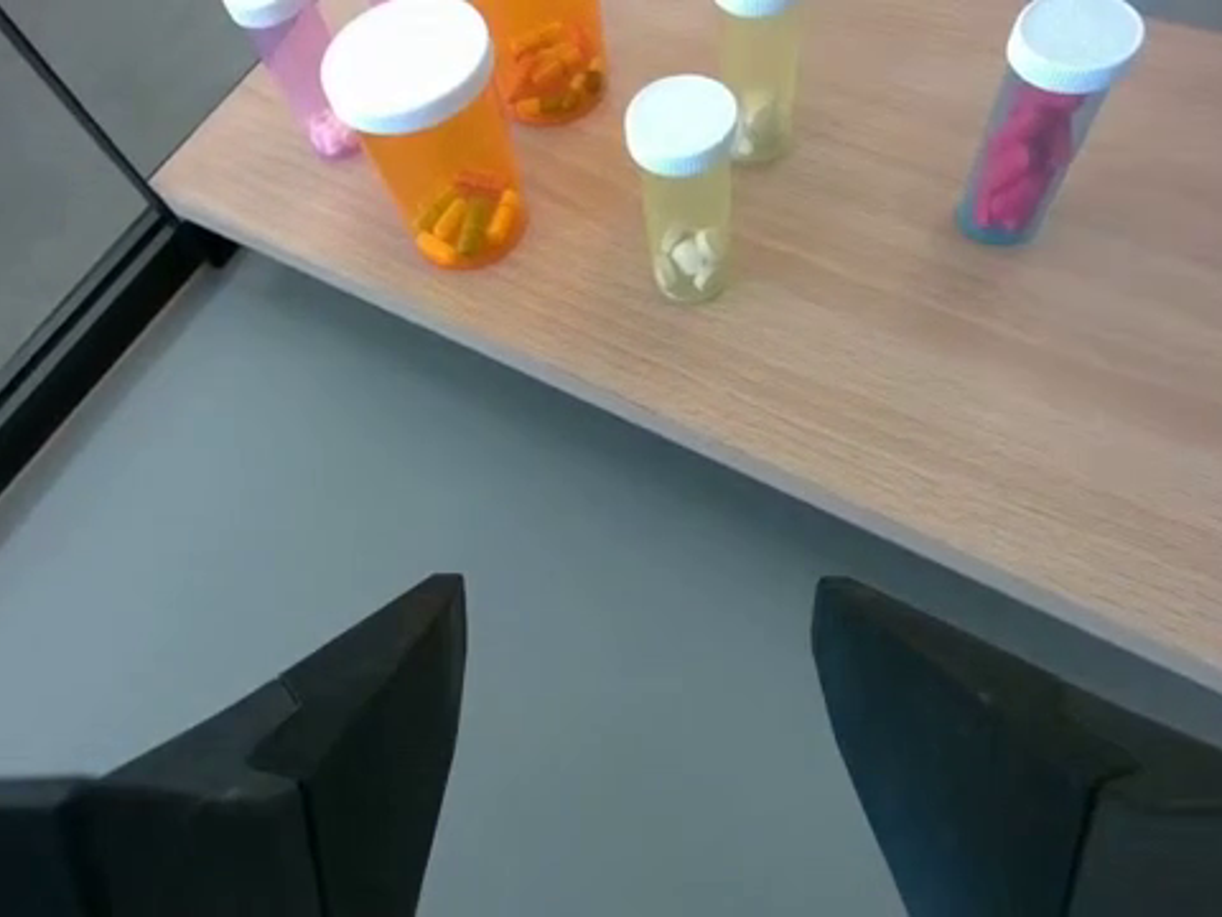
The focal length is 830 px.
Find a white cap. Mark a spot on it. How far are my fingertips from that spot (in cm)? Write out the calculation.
Where the fingertips would meet: at (643, 609), depth: about 11.0 cm
White cap: at (681, 110), depth: about 19.2 cm
Forward = object depth - fingertip depth = 19.2 - 11.0 = 8.2 cm
Right of the fingertips: about 1.6 cm
Down from the fingertips: about -10.2 cm
Straight-line distance = sqrt(forward^2 + right^2 + down^2) = sqrt(8.2^2 + 1.6^2 + (-10.2)^2) = 13.2 cm
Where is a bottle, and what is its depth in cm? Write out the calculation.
Location: (1078, 36)
Edges: (999, 92), (1083, 139)
Span in the image = sqrt((1083 - 999)^2 + (139 - 92)^2) = 96 px
True span: about 2.3 cm
Distance = focal length * true span / span in the image = 830 * 2.3 / 96 = 19.9 cm
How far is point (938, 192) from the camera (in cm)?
24.3
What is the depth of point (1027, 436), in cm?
20.7
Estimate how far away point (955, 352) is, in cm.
22.0
